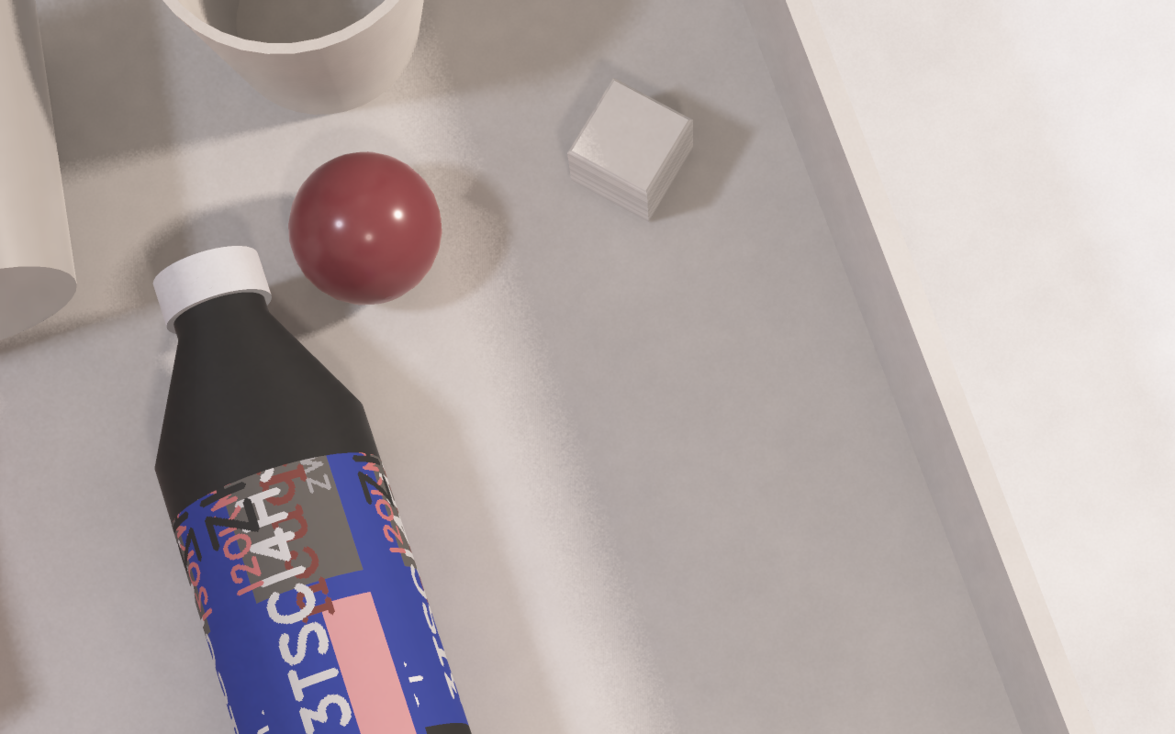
The bottle at 289,523 appears at a camera distance of 28.3 inches.
The distance from the camera to the ball at 364,227 comes out to 29.8 inches.
The z-distance from the camera to the cube at 631,149 is 30.6 inches.
The camera is separated from the point at 1026,362 by 31.0 inches.
The point at 328,461 is at a depth of 28.7 inches.
The distance from the camera to the point at 623,98 is 30.7 inches.
A string stretched from the point at 623,98 to the ball at 364,227 would measure 3.3 inches.
